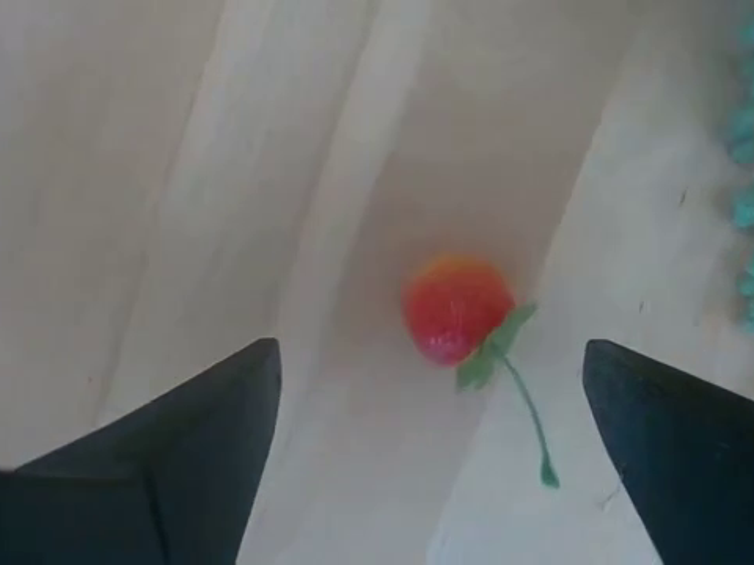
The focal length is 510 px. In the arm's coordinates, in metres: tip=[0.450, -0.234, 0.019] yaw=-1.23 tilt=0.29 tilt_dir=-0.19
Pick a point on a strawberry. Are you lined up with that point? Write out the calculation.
Strawberry: at (464, 316)
Where the gripper would land: (402, 347)
Offset right in the image ≈ 0.014 m
Offset up in the image ≈ 0.009 m
Image right, in the arm's axes = (cos(yaw), sin(yaw)) = (cos(-1.23), sin(-1.23)) = (0.334, -0.942)
Image up, in the arm's axes = (-sin(yaw), cos(yaw)) = (0.942, 0.334)
Move = offset right · image right + offset up · image up = 0.014 · (0.334, -0.942) + 0.009 · (0.942, 0.334) = (0.013, -0.010) m
Target = tip + move = (0.450, -0.234) + (0.013, -0.010) = (0.463, -0.244) m
Length of the move = √(0.013² + (-0.010)²) = 0.016 m
Lined up (within 0.02 m)? 0.016 < 0.02, so yes
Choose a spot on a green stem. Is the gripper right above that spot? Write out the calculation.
Green stem: at (549, 476)
Where the gripper would land: (402, 347)
Offset right in the image ≈ 0.043 m
Offset up in the image ≈ -0.038 m
Image right, in the arm's axes = (cos(yaw), sin(yaw)) = (cos(-1.23), sin(-1.23)) = (0.334, -0.942)
Image up, in the arm's axes = (-sin(yaw), cos(yaw)) = (0.942, 0.334)
Move = offset right · image right + offset up · image up = 0.043 · (0.334, -0.942) + (-0.038) · (0.942, 0.334) = (-0.021, -0.053) m
Target = tip + move = (0.450, -0.234) + (-0.021, -0.053) = (0.429, -0.287) m
Length of the move = √((-0.021)² + (-0.053)²) = 0.057 m
Lined up (within 0.02 m)? 0.057 ≥ 0.02, so no
